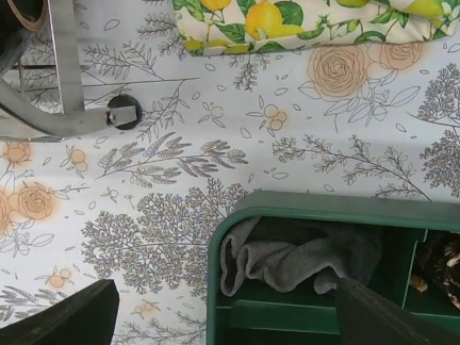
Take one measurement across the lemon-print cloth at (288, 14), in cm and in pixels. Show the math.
Real size ≈ 16.2 cm
Endpoints: (177, 14), (459, 14)
Apparent size = 459 − 177 = 282 px
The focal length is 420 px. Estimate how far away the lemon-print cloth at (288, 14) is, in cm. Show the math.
Depth = focal length × real size ÷ apparent size = 420 × 16.2 ÷ 282 = 24.1 cm
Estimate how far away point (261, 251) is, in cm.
25.7
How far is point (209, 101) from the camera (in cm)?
28.4
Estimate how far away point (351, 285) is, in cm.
13.3
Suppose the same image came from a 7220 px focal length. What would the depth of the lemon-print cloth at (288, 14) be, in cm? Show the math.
Depth = focal length × real size ÷ apparent size = 7220 × 16.2 ÷ 282 = 414.8 cm
